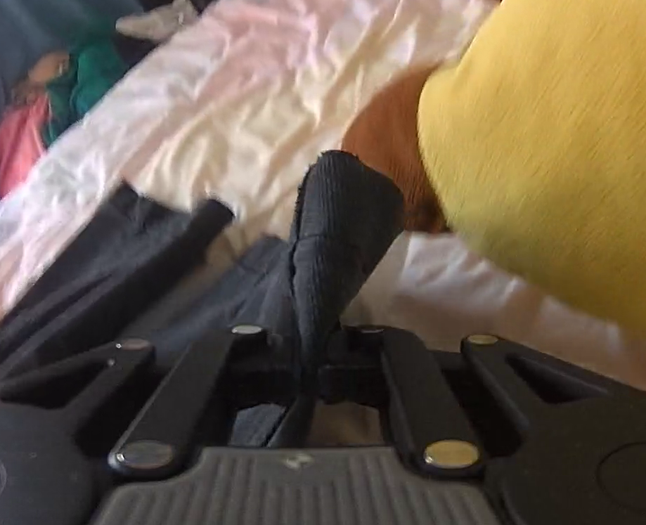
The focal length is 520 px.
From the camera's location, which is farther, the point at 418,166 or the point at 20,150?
the point at 20,150

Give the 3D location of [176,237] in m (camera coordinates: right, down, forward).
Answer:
(-0.100, -0.016, 0.352)

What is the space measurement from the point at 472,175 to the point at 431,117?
0.026 meters

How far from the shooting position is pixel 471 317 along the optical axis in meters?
0.236

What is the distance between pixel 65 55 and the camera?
1.409 metres

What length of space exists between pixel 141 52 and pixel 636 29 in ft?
4.412

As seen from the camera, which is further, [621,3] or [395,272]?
[395,272]

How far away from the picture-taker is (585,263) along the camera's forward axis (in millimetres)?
129

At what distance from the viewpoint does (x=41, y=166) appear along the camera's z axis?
0.719m

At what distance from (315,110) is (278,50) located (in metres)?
0.168

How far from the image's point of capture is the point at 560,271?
0.453ft

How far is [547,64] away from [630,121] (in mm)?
29

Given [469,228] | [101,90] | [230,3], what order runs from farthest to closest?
[101,90], [230,3], [469,228]

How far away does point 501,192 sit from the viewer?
0.141m

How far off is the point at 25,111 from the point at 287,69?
118.0 centimetres

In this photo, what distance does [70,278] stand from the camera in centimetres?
45.1

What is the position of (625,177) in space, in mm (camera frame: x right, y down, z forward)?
(72, -18, 110)

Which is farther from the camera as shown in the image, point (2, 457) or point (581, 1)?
point (581, 1)

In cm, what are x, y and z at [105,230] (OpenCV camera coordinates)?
(-20.7, -2.6, 47.3)

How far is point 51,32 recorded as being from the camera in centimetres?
144.9

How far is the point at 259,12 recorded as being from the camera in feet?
2.172

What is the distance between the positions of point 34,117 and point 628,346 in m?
1.526

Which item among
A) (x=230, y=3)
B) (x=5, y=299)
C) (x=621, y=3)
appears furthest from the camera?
(x=230, y=3)
